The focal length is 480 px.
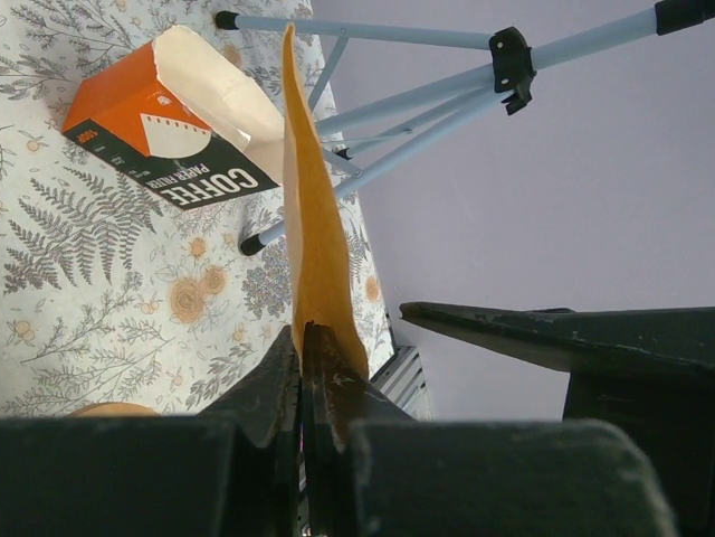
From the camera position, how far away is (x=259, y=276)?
1.824ft

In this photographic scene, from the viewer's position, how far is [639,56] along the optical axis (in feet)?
2.011

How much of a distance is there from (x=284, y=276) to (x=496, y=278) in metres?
0.364

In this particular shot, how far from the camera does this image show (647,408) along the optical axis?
149mm

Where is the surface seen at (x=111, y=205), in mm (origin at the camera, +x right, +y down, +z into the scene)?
(-215, -55, 402)

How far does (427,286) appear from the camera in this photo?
843mm

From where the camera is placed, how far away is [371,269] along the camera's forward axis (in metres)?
0.785

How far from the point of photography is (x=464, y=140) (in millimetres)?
737

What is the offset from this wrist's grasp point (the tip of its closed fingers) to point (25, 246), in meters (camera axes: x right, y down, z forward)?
(-0.234, -0.037, 0.190)

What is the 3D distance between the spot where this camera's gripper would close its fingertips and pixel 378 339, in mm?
642

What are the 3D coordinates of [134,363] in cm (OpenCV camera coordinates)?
(-19.7, 8.3, 40.6)

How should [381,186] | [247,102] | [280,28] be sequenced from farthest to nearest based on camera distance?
[381,186]
[280,28]
[247,102]

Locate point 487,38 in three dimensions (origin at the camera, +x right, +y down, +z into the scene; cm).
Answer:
(11.5, -20.6, 44.1)

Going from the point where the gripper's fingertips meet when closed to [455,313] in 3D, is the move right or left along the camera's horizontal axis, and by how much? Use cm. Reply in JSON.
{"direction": "right", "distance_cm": 4.4}

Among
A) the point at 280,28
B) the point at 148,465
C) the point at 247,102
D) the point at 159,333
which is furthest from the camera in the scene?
the point at 280,28

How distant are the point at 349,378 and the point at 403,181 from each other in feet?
2.386

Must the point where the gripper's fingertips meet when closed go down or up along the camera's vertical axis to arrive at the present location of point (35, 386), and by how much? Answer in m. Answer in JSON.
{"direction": "down", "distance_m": 0.067}

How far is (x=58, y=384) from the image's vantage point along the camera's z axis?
1.146ft

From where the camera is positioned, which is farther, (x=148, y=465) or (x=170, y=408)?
(x=170, y=408)

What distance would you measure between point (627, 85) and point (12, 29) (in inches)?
26.11

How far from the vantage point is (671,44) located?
59.5cm

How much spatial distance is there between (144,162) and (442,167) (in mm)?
490

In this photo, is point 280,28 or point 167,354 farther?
point 280,28

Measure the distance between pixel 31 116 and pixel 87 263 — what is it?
0.120 metres

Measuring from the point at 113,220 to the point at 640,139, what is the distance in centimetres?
62.9

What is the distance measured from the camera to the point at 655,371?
0.132m

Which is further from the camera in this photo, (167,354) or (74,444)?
(167,354)
